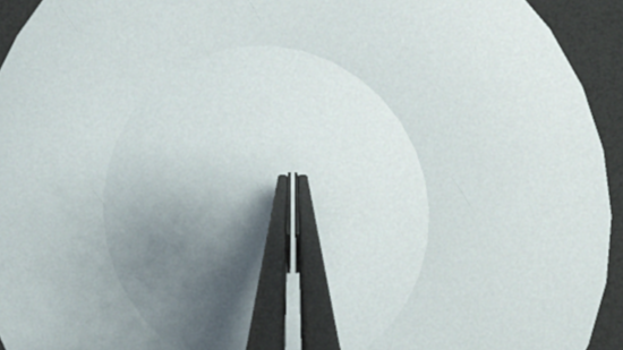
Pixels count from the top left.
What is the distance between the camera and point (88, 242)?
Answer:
12.7 centimeters
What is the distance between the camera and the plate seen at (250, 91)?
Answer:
11.8 centimeters
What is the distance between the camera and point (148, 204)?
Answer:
12.5 centimeters
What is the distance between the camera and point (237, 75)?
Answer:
11.8 centimeters
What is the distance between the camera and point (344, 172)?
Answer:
11.6 centimeters
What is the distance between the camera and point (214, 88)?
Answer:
11.9 centimeters
